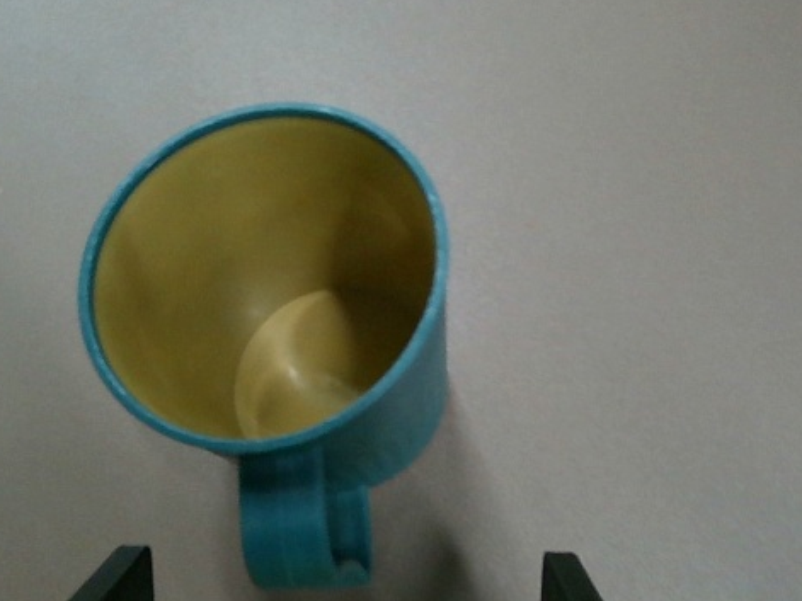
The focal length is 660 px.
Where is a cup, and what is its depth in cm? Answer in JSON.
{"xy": [261, 283], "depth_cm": 22.0}
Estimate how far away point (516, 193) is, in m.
0.252
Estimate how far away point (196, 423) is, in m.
0.179
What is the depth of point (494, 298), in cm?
23.7
